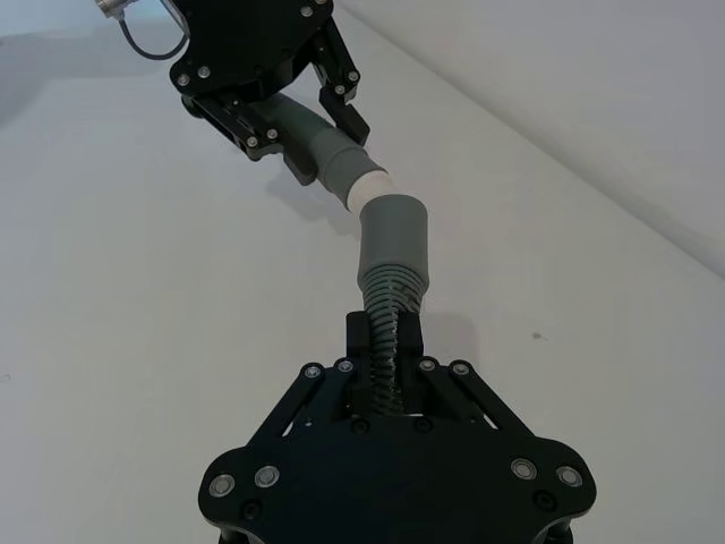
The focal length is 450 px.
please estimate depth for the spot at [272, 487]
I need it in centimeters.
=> It's roughly 10.2 centimeters from the lens.
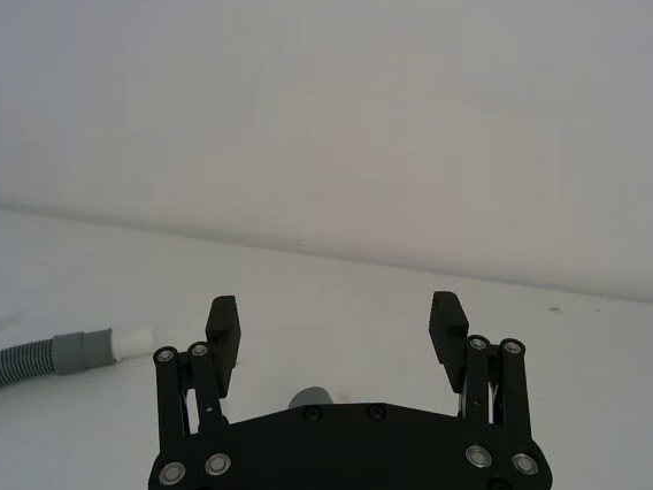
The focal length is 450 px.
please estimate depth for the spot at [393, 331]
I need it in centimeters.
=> It's roughly 37.1 centimeters from the lens.
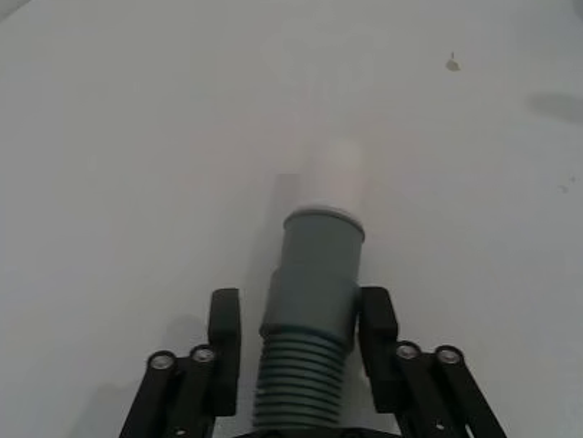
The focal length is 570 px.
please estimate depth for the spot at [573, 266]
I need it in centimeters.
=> It's roughly 18.0 centimeters from the lens.
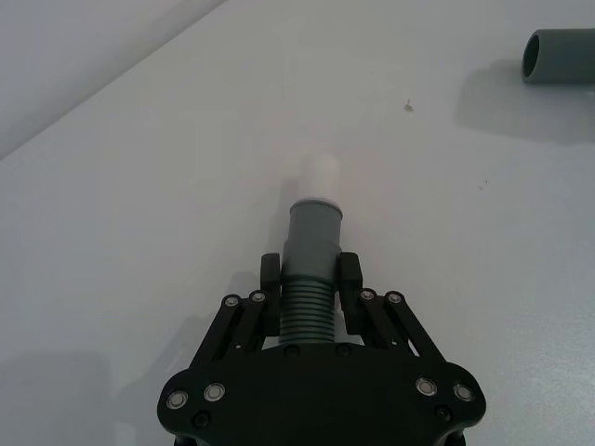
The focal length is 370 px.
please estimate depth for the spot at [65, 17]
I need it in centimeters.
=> It's roughly 24.1 centimeters from the lens.
